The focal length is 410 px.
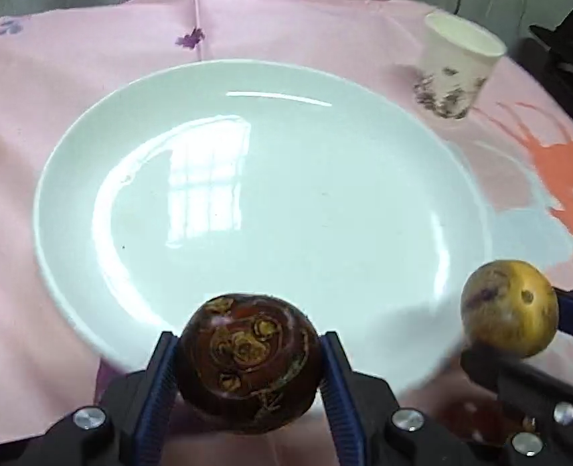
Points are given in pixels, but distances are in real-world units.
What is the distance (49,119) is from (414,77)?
0.33 m

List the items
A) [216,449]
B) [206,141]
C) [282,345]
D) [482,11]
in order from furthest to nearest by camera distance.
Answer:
[482,11]
[206,141]
[216,449]
[282,345]

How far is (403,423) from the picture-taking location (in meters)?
0.07

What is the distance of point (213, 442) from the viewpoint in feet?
0.51

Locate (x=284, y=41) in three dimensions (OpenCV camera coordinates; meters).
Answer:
(0.001, -0.188, 0.373)

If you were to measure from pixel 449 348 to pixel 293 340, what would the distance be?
0.10 meters

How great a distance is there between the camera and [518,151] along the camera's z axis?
328mm

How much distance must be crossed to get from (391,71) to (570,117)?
0.93 meters

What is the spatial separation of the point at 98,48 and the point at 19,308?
263 millimetres

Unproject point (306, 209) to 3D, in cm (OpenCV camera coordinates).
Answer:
(1.2, -1.4, 24.7)

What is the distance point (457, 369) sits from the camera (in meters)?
0.20

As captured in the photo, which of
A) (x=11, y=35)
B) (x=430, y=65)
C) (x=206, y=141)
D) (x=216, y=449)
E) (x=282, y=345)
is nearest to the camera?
(x=282, y=345)

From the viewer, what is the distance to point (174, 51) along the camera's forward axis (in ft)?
1.09

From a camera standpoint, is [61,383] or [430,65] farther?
[430,65]

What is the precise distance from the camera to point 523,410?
0.11 meters

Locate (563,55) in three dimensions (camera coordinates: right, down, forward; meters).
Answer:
(0.815, -0.503, 0.908)

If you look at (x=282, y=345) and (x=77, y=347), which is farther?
(x=77, y=347)

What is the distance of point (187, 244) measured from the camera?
216 millimetres

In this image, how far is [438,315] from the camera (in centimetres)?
19.8

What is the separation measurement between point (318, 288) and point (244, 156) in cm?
10.5

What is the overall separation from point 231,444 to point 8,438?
3.97 inches

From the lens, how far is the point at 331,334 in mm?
114

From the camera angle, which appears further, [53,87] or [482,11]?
[482,11]
